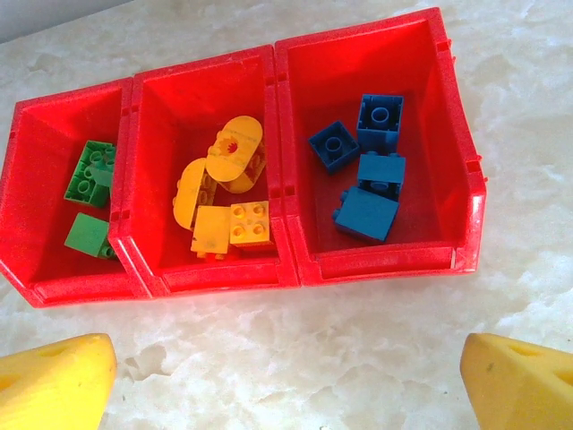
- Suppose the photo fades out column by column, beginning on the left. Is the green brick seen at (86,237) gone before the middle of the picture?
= yes
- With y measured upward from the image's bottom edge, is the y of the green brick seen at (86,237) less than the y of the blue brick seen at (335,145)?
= yes
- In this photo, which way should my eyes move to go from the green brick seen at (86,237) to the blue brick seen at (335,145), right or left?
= right
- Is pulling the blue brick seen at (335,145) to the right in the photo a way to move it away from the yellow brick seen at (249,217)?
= yes
